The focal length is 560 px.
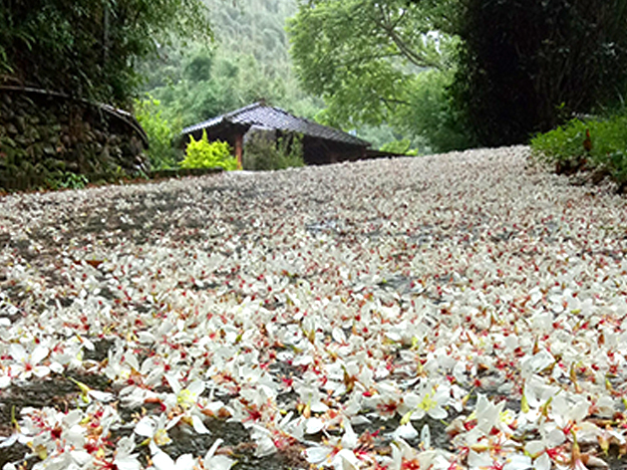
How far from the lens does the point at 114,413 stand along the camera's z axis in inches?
40.3

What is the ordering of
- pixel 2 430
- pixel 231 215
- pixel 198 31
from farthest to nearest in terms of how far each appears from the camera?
pixel 198 31 > pixel 231 215 > pixel 2 430

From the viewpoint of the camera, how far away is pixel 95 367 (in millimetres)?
1334

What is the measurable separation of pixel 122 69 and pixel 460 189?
5.56m

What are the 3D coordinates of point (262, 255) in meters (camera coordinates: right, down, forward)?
(-0.24, 0.10, 2.65)

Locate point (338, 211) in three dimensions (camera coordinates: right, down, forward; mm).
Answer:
(191, -176, 4196)

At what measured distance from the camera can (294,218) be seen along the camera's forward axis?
3.90 metres

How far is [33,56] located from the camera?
6647 millimetres

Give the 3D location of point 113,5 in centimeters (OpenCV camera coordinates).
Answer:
(-266, -306, 765)

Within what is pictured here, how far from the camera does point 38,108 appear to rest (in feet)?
21.6

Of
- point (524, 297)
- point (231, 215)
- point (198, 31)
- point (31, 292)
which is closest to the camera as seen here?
point (524, 297)

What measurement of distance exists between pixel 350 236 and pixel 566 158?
108 inches

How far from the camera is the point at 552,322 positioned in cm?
142

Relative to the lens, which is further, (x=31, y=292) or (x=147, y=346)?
(x=31, y=292)

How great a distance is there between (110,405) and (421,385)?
601mm

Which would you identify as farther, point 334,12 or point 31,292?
point 334,12

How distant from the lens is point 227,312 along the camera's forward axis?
5.34 feet

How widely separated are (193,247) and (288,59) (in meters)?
52.4

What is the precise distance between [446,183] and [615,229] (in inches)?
99.7

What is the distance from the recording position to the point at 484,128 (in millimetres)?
11611

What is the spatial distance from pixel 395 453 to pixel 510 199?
141 inches

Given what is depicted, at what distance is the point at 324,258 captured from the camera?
2526mm

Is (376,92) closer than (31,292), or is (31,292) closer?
(31,292)
